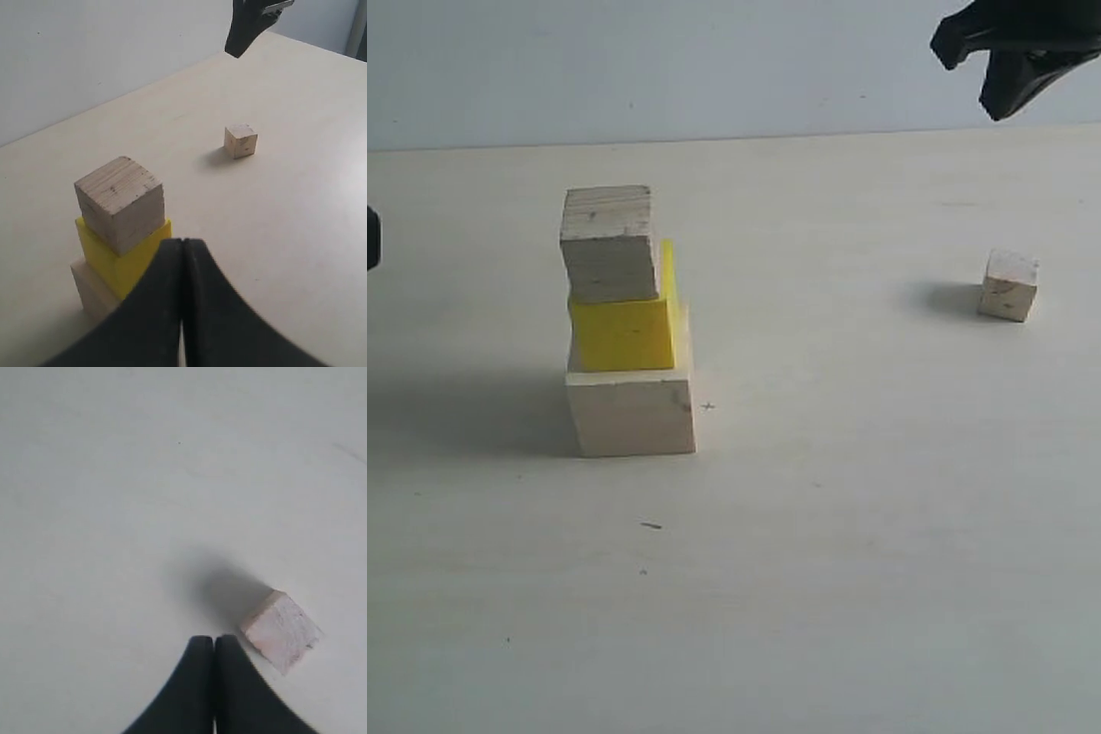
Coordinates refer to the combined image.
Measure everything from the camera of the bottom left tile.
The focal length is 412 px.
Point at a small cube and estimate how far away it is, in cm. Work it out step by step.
Pixel: (281, 631)
Edges: (258, 651), (301, 608)
Span in the image = √((301 − 258)² + (651 − 608)²) = 61 px
Actual span ≈ 3.9 cm
Depth = focal length × actual span / span in the image = 412 × 3.9 / 61 = 26.3 cm
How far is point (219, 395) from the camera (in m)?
0.31
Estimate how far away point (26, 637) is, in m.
0.31
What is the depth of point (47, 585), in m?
0.31
